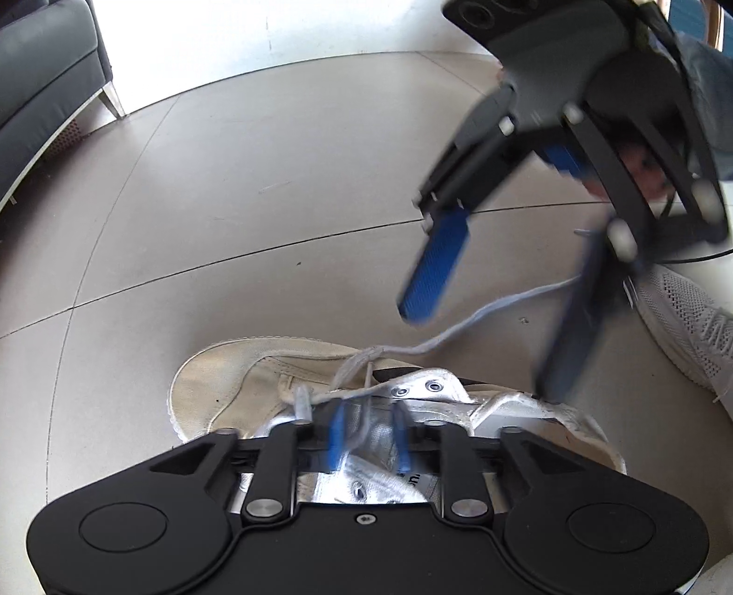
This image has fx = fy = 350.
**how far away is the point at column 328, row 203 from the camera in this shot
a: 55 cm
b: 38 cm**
b

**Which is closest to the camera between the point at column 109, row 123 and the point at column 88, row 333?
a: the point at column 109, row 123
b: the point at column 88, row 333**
b

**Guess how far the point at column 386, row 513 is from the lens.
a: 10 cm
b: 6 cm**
b

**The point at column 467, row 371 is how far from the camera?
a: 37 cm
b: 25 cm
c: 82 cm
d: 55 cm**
b

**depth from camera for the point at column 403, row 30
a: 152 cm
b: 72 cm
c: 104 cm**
b

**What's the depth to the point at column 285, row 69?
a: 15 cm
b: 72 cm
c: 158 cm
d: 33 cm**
b

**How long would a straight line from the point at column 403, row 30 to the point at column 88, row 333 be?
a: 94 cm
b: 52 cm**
a

